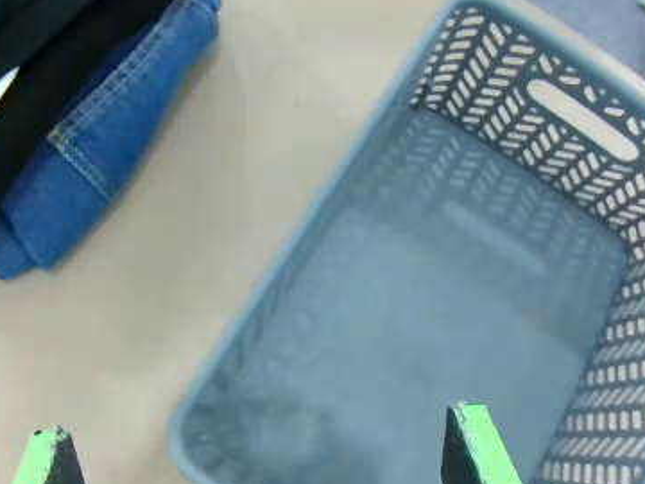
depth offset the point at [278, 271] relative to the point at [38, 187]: -62mm
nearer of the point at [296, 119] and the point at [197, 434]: the point at [197, 434]
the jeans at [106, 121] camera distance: 363mm
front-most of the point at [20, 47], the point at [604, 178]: the point at [20, 47]
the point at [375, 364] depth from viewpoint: 404mm
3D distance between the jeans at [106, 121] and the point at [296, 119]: 139mm
